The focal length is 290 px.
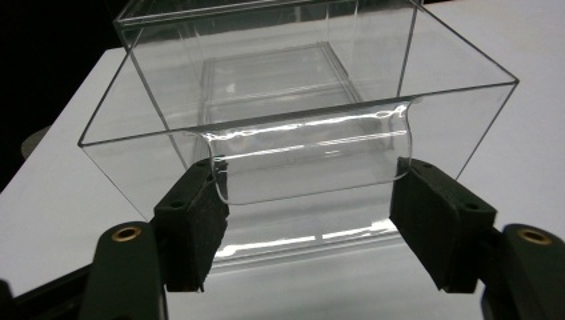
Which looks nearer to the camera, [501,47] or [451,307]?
[451,307]

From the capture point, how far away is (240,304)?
0.501 feet

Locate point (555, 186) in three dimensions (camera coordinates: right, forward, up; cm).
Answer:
(17.4, 18.4, -1.6)

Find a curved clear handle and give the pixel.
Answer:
(313, 156)

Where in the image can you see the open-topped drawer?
(160,126)

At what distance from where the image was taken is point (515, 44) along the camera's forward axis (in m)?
0.31

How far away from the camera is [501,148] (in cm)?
21.0

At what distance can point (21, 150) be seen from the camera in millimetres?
1128

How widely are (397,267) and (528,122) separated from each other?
173mm

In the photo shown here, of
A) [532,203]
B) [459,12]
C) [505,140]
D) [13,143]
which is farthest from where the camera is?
[13,143]

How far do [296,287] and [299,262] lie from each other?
0.046ft

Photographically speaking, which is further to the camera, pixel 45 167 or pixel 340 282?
pixel 45 167

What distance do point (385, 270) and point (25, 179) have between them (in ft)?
0.93

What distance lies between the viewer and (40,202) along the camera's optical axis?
0.22 meters

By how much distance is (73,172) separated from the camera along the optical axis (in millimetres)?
236

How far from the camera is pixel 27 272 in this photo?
17.7 centimetres

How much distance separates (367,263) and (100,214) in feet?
0.60

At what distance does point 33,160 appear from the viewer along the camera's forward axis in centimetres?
25.1

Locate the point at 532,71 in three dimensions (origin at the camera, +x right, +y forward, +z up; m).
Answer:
(0.238, 0.274, 0.085)
